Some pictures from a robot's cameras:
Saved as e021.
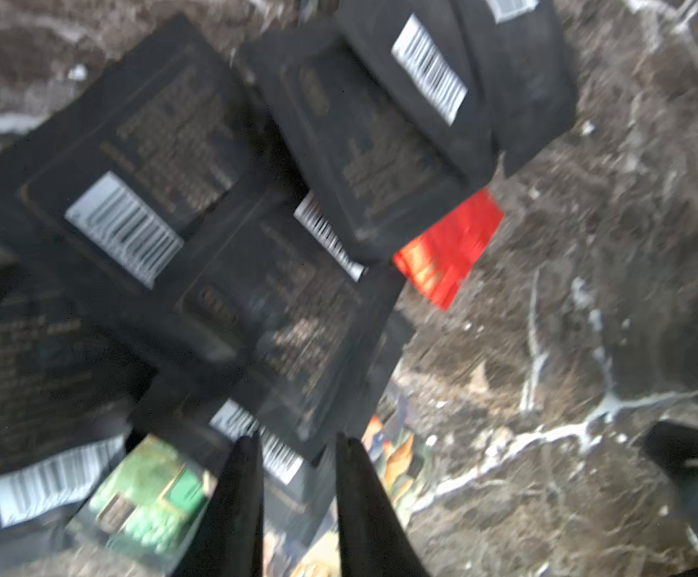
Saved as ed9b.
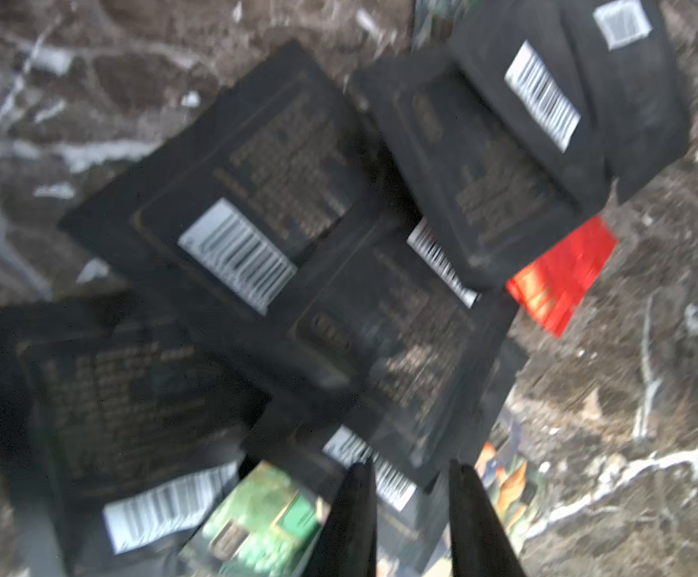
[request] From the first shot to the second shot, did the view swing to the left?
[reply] Yes
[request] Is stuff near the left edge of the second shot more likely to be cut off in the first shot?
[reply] Yes
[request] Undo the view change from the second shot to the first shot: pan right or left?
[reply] Left
